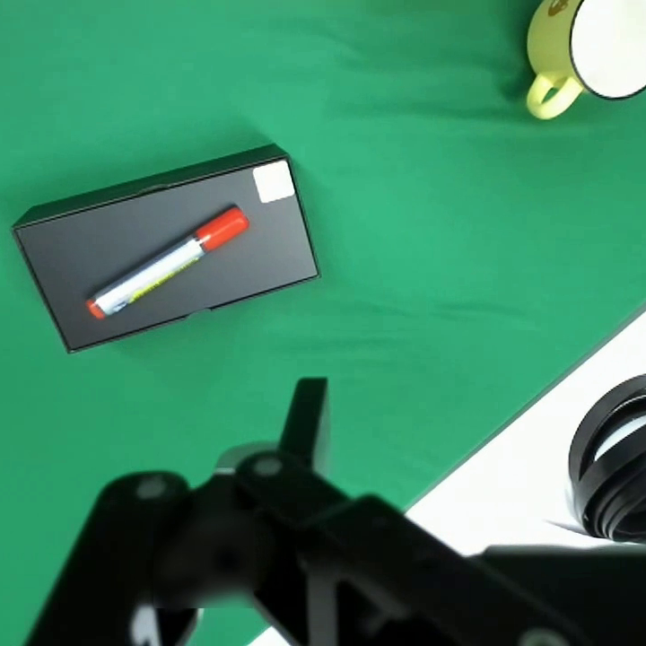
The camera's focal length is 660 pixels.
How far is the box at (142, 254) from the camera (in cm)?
47.8
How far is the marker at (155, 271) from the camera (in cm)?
47.2
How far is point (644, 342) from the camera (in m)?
0.753
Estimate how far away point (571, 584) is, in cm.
8.9
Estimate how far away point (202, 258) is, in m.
0.499
